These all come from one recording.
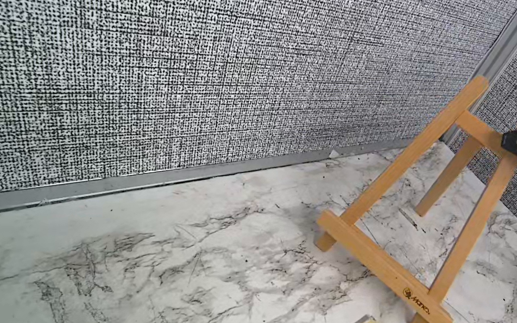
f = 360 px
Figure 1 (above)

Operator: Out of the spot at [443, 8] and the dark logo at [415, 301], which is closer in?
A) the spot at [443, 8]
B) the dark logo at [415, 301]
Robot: B
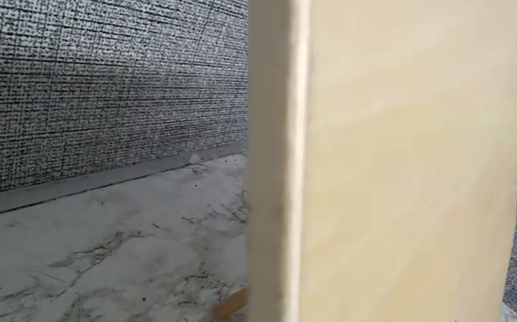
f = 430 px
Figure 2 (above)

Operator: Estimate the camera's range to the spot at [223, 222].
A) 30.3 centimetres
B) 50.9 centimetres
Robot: B
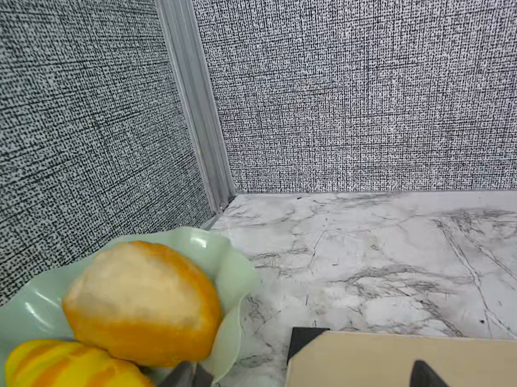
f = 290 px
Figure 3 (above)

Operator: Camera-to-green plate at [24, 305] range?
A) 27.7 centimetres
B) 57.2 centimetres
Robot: A
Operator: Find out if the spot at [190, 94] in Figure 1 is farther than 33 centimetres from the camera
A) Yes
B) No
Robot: A
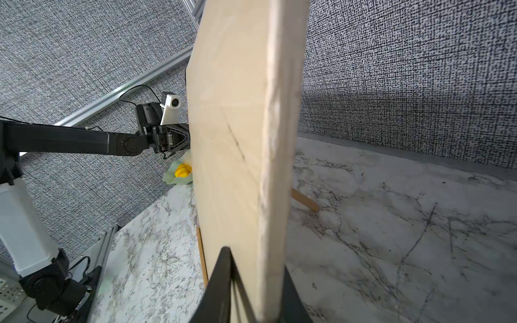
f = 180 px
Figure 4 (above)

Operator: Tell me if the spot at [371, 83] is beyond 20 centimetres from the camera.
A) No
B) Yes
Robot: B
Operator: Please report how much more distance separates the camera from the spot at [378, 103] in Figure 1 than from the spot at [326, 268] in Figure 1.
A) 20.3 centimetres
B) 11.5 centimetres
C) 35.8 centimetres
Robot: A
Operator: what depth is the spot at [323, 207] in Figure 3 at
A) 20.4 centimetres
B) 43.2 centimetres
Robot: B
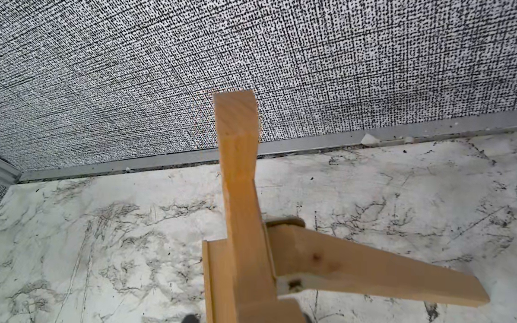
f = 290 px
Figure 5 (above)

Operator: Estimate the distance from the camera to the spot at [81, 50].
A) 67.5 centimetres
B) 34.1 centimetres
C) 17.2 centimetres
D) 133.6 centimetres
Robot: B
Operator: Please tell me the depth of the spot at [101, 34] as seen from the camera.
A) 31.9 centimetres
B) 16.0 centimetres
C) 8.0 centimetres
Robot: A
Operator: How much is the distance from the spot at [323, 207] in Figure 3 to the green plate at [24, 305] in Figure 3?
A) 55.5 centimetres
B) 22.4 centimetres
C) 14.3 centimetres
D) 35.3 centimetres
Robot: D
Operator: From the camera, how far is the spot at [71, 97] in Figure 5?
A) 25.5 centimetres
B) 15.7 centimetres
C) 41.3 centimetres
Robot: C
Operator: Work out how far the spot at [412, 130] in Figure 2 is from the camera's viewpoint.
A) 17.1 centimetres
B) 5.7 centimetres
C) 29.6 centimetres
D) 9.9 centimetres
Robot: D
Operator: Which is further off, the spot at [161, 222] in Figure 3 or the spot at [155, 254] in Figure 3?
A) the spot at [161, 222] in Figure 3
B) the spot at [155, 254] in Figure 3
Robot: A
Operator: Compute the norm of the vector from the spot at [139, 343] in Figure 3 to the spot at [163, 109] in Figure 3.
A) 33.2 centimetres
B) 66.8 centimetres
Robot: A
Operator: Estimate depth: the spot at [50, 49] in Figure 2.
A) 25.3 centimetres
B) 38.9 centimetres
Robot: B
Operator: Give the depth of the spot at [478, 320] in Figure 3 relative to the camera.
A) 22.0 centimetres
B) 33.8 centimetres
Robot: A
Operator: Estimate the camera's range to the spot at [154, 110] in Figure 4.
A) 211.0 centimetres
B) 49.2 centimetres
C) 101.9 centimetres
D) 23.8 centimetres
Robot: B
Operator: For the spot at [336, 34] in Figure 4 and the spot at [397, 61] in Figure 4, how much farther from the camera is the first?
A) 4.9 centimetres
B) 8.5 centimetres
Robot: A
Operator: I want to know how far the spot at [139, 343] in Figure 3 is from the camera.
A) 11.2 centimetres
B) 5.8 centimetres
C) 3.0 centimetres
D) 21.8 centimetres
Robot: D
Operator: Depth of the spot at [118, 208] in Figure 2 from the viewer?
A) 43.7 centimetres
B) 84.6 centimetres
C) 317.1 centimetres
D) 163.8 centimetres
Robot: A
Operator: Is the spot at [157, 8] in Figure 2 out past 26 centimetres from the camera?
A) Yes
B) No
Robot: A
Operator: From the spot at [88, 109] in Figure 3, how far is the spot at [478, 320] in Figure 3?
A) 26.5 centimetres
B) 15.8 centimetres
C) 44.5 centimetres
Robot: C
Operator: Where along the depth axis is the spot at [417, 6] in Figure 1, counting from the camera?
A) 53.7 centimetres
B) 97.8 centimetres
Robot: A
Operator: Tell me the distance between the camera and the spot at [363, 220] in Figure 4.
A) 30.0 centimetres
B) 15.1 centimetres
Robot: A
